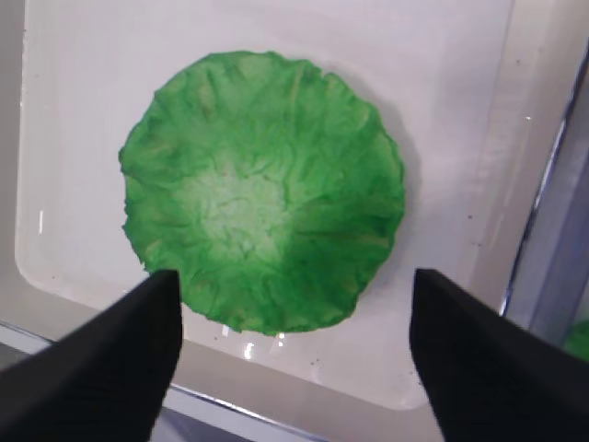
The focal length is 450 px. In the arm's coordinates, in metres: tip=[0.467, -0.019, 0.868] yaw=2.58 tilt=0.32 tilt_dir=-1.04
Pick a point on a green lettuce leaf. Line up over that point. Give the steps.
Green lettuce leaf: pixel (262, 172)
Going straight down, the gripper lands at: (337, 235)
Offset right in the picture: about -0.033 m
Offset up in the picture: about 0.023 m
Picture right, in the arm's axes = (cos(yaw), sin(yaw)) = (cos(2.58), sin(2.58)) = (-0.846, 0.533)
Picture up, in the arm's axes = (-sin(yaw), cos(yaw)) = (-0.533, -0.846)
Move = offset right * picture right + offset up * picture up = -0.033 * (-0.846, 0.533) + 0.023 * (-0.533, -0.846) = (0.016, -0.037) m
Target = tip + move = (0.467, -0.019) + (0.016, -0.037) = (0.483, -0.056) m
Distance to move = sqrt(0.016^2 + (-0.037)^2) = 0.040 m
Lined up to begin with (within 0.02 m)? 0.040 >= 0.02, so no
